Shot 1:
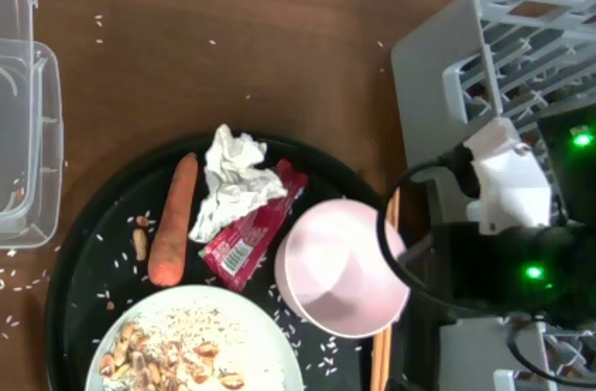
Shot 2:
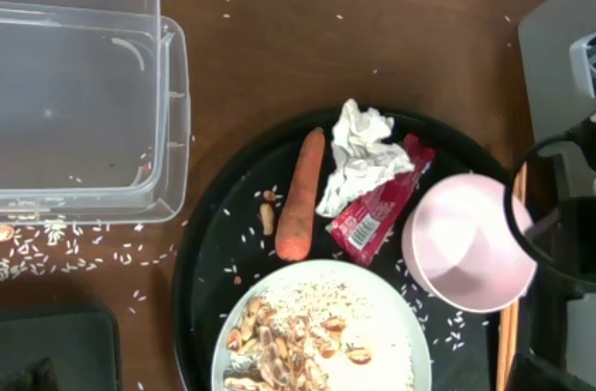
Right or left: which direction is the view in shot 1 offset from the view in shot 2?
Right.
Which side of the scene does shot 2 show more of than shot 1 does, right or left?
Left.
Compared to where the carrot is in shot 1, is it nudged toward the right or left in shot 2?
Right.
